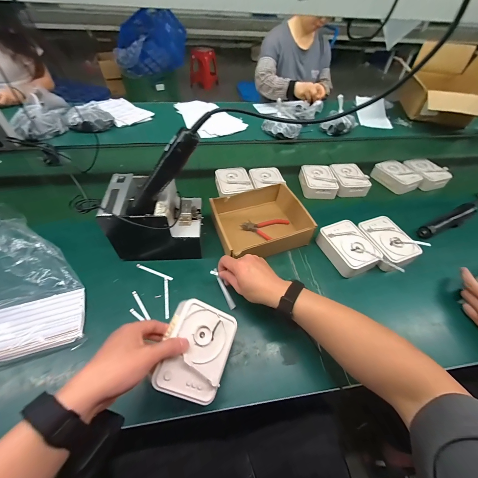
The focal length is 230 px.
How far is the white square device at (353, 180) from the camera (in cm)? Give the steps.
Endpoints: (330, 165), (366, 195)
Real size ≈ 15.4 cm
Size in pixels = sqrt((366 - 330)^2 + (195 - 165)^2) = 47 px
Distance from the camera = focal length * real size / size in pixels = 230 * 15.4 / 47 = 75.4 cm
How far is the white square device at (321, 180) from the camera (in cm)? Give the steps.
Endpoints: (299, 182), (337, 182)
Real size ≈ 12.3 cm
Size in pixels = 337 - 299 = 38 px
Distance from the camera = focal length * real size / size in pixels = 230 * 12.3 / 38 = 74.4 cm
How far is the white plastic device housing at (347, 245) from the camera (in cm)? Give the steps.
Endpoints: (327, 225), (367, 271)
Real size ≈ 14.7 cm
Size in pixels = sqrt((367 - 327)^2 + (271 - 225)^2) = 61 px
Distance from the camera = focal length * real size / size in pixels = 230 * 14.7 / 61 = 55.4 cm
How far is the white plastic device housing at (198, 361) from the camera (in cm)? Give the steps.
Endpoints: (209, 304), (179, 398)
Real size ≈ 14.6 cm
Size in pixels = sqrt((209 - 179)^2 + (398 - 304)^2) = 99 px
Distance from the camera = focal length * real size / size in pixels = 230 * 14.6 / 99 = 33.9 cm
